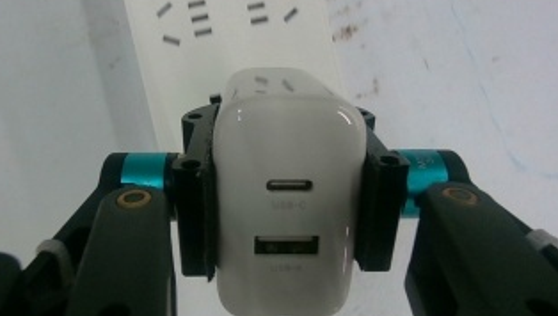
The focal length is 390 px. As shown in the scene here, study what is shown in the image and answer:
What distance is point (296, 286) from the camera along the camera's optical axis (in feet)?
0.31

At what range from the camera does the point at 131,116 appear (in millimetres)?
190

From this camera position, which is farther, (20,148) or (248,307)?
(20,148)

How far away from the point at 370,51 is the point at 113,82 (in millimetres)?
135

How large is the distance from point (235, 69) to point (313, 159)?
0.311 feet

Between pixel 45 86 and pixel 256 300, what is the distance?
15.8cm

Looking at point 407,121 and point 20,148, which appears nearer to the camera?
point 20,148

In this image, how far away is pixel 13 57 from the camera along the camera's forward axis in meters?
0.18

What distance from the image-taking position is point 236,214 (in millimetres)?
89

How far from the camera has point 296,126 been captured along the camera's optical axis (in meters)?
0.08

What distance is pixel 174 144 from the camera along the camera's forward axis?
16.4 cm

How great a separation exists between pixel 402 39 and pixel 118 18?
0.15 metres

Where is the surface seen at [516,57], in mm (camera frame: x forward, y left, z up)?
(222, -129, 55)

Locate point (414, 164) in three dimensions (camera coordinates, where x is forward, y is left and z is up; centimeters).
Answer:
(9.2, -3.1, -0.1)

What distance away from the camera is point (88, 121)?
18.6 cm

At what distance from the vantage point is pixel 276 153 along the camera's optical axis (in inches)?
3.32

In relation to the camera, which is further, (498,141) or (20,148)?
(498,141)
